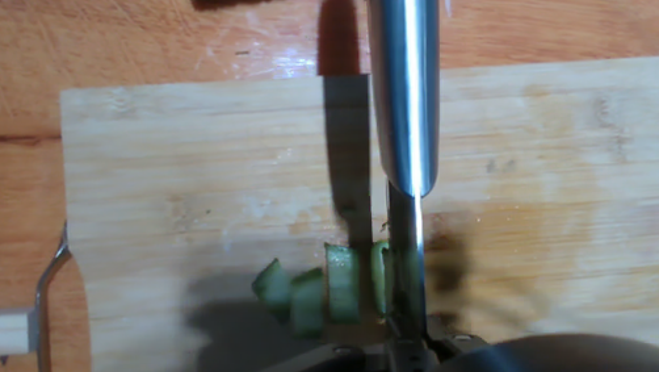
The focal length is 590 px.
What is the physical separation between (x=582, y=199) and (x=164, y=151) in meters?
0.217

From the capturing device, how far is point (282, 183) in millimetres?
297

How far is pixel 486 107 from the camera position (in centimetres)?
31.2

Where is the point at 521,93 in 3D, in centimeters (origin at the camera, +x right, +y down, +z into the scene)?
(10.0, -4.8, 31.4)

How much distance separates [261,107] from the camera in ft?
0.976

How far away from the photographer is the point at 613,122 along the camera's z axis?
32.0cm

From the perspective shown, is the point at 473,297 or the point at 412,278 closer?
the point at 412,278

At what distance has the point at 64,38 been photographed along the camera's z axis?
304mm

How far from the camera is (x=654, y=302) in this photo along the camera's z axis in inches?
12.61

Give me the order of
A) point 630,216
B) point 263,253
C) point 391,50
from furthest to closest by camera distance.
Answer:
point 630,216 → point 263,253 → point 391,50

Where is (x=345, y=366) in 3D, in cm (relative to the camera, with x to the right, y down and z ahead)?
(0.4, 4.0, 13.2)

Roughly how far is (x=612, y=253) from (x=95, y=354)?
26.9 centimetres

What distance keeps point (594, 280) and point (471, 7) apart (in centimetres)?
15.9

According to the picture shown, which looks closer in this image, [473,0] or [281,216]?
[281,216]

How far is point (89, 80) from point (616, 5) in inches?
11.36

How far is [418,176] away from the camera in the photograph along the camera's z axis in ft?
0.593

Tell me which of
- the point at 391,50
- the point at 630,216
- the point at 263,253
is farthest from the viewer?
the point at 630,216

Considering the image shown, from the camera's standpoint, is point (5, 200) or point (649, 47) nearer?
point (5, 200)

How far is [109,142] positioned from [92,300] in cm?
7.8

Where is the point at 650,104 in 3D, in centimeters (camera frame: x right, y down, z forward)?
(17.1, -4.3, 32.3)

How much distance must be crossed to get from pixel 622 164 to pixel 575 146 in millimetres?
28

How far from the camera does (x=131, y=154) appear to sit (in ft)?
0.948

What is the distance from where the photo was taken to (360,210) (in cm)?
30.2
